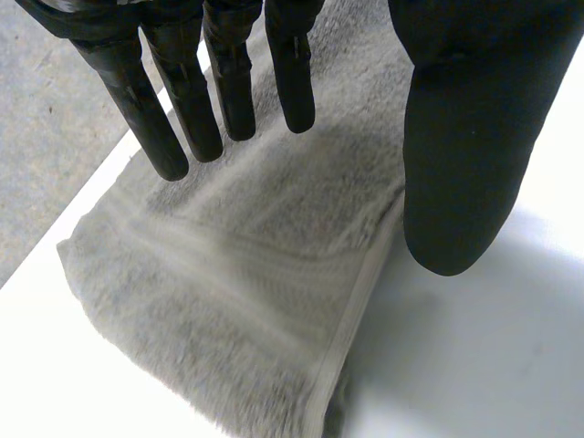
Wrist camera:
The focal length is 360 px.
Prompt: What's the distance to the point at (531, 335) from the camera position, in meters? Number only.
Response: 0.213

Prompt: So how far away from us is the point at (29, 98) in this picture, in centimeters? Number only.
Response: 51.2

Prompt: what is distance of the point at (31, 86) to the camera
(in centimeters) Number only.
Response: 51.0

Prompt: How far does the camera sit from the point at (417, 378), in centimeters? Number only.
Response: 22.6

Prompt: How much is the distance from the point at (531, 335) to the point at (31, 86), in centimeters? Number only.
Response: 65.3

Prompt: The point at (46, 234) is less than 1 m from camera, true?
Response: Yes.

